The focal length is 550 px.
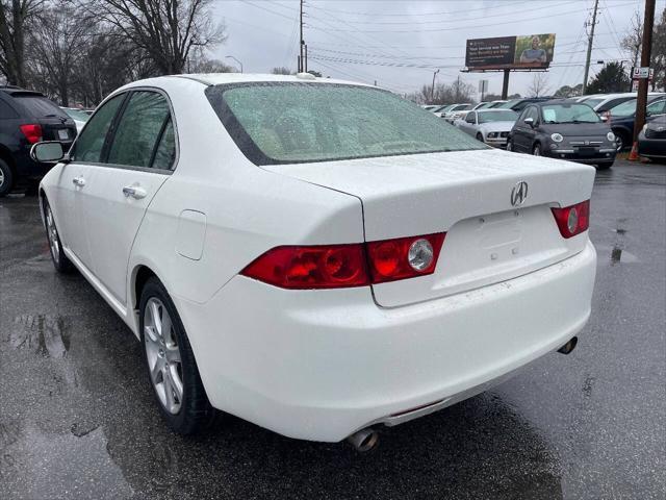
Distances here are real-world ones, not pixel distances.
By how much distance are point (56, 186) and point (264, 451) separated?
2699mm

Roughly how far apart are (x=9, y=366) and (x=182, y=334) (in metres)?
1.54

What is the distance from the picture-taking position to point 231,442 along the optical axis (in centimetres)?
238

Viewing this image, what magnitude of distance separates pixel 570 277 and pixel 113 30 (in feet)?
137

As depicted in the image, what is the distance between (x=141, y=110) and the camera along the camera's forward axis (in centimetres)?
290

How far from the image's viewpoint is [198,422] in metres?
2.23

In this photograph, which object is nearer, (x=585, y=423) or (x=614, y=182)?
(x=585, y=423)

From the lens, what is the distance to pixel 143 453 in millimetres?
2289

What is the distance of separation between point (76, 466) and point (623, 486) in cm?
217

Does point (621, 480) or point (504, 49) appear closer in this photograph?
point (621, 480)

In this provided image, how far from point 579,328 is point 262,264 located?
146 centimetres

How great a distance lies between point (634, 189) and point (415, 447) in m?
9.20

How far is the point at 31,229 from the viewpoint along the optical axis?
6.63 m

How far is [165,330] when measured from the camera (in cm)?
235

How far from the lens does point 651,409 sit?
2654 mm

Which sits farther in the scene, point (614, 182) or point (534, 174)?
point (614, 182)

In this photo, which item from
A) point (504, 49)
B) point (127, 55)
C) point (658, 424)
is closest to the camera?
point (658, 424)

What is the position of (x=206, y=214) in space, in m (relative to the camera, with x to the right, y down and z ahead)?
(-0.46, -0.13, 1.97)

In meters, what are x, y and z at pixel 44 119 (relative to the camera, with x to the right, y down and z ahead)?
(-4.62, -2.09, 8.73)

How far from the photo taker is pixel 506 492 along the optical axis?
2.11 meters

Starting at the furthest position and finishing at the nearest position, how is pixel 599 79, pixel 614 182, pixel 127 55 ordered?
pixel 599 79, pixel 127 55, pixel 614 182

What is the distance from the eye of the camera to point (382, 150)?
2355 mm

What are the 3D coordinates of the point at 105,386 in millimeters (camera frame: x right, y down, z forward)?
(-1176, 708, 2818)
